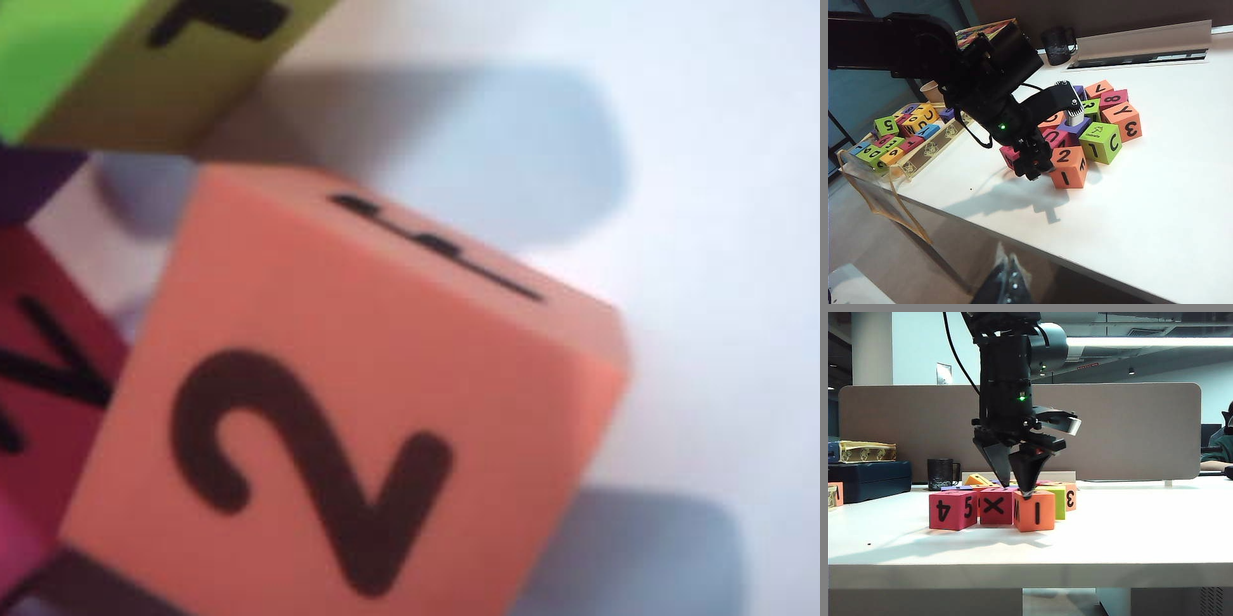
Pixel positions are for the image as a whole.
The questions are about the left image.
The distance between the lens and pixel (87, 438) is 12.9 cm.
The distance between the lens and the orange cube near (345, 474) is 9.7 cm.
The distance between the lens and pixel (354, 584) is 9.9 cm.
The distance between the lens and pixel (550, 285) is 13.0 cm.
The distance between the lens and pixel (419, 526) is 9.6 cm.
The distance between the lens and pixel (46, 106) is 10.0 cm.
